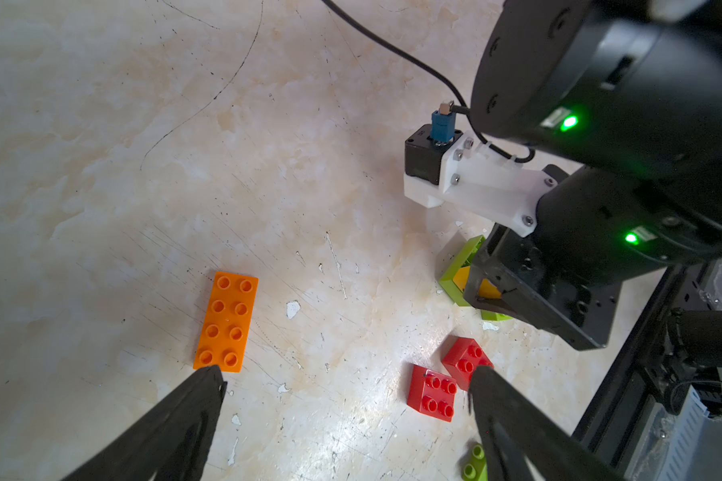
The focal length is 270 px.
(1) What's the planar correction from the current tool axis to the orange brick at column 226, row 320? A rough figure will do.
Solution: left 3 inches, down 2 inches
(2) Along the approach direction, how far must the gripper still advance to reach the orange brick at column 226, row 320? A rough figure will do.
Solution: 3 inches
